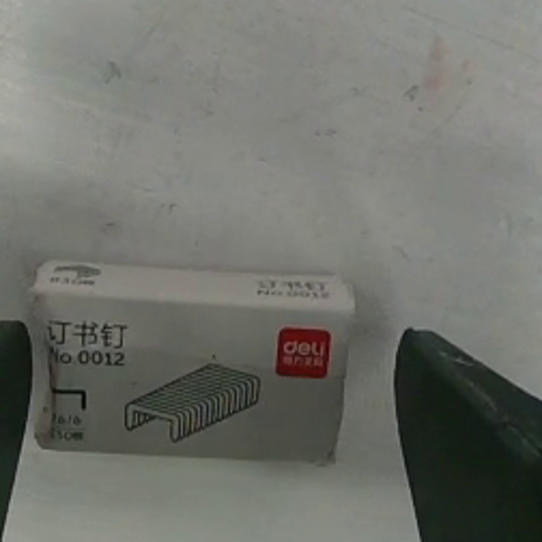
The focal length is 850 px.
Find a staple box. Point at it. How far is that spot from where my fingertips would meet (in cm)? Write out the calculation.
Where the fingertips would meet: at (211, 344), depth ≈ 14.9 cm
Staple box: at (168, 360), depth ≈ 13.9 cm
Ahead = object depth − fingertip depth = 13.9 − 14.9 = -1.0 cm
Right of the fingertips ≈ -0.7 cm
Down from the fingertips ≈ 0.1 cm
Total distance = √(ahead² + right² + down²) = √((-1.0)² + (-0.7)² + 0.1²) = 1.2 cm
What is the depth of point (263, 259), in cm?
15.1
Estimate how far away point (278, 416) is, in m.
0.143
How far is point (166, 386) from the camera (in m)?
0.141
